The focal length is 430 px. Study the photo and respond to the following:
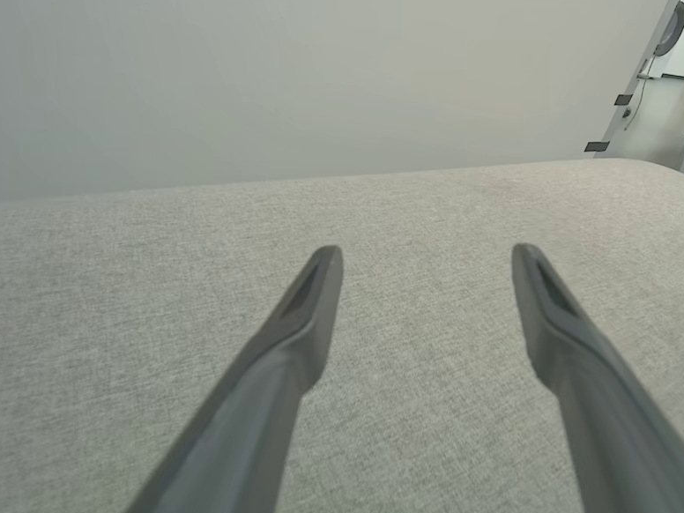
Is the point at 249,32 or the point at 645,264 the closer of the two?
the point at 645,264

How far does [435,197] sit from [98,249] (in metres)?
0.22

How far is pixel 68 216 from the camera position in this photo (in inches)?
10.07

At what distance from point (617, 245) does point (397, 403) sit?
0.23 meters

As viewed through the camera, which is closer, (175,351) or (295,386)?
(295,386)

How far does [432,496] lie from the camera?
0.462 ft

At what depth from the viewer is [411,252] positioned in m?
0.25

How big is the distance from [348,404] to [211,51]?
0.41 metres

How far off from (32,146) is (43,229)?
0.910 ft

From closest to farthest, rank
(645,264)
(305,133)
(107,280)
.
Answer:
(107,280) < (645,264) < (305,133)

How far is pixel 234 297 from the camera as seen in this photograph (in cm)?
20.7

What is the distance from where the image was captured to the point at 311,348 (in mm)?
84

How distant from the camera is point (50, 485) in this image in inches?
5.39

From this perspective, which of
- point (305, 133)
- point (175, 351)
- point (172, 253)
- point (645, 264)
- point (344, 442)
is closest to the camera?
point (344, 442)

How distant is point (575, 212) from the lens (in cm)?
32.7

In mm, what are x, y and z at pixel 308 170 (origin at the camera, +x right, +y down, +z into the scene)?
(-42, -113, 570)

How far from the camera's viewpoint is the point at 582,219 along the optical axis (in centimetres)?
31.9

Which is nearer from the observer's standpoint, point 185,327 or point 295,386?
point 295,386

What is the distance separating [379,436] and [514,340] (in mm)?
84

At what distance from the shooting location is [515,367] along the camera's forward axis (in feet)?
0.61

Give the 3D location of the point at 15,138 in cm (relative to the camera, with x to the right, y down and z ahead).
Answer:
(-31.0, -11.3, 44.6)

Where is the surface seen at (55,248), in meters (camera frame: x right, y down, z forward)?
(-0.137, -0.005, 0.227)

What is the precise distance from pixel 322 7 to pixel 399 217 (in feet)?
0.99
